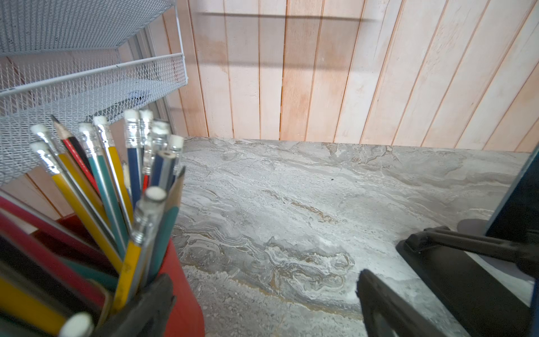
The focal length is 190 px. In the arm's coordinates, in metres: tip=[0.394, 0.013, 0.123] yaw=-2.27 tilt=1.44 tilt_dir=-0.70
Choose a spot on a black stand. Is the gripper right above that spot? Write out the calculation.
Black stand: pixel (483, 305)
Going straight down, the gripper lands: below the image
Error right in the image ≈ 0.217 m
Error up in the image ≈ 0.034 m
Image right, in the arm's axes = (cos(yaw), sin(yaw)) = (cos(-2.27), sin(-2.27)) = (-0.644, -0.765)
Image up, in the arm's axes = (-sin(yaw), cos(yaw)) = (0.765, -0.644)
Move = error right × image right + error up × image up = 0.217 × (-0.644, -0.765) + 0.034 × (0.765, -0.644) = (-0.114, -0.188) m
New position = tip + move = (0.394, 0.013) + (-0.114, -0.188) = (0.280, -0.175) m
Length of the move = √((-0.114)² + (-0.188)²) = 0.220 m
Lined up (within 0.02 m)? 0.220 ≥ 0.02, so no
